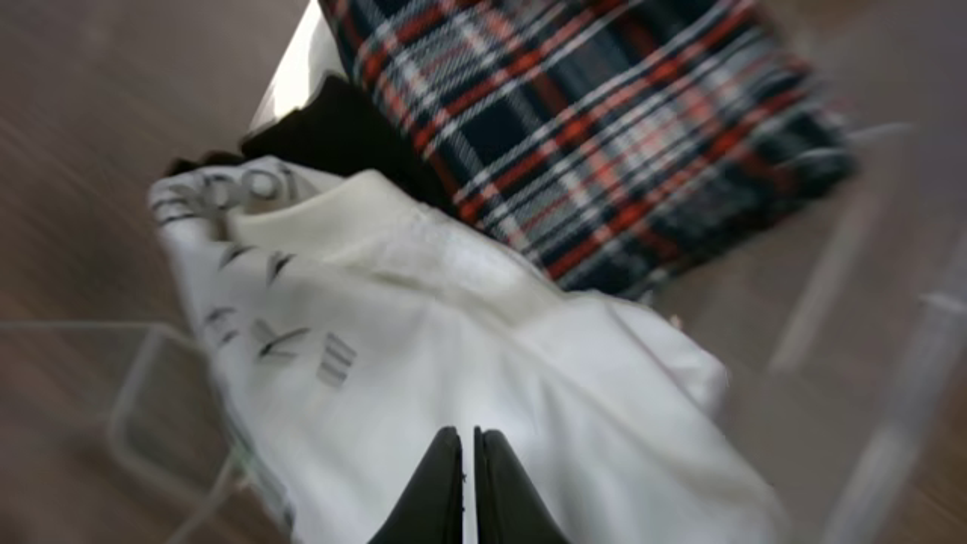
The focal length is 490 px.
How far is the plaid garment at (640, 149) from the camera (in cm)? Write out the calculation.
Real size ~ 14.8 cm
Edge pixels: (413, 149), (845, 149)
Apparent size = 845 - 413 = 432 px
Distance = focal length * real size / apparent size = 490 * 14.8 / 432 = 16.8 cm
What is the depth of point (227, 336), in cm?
15.9
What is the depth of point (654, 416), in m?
0.165
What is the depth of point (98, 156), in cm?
26.6
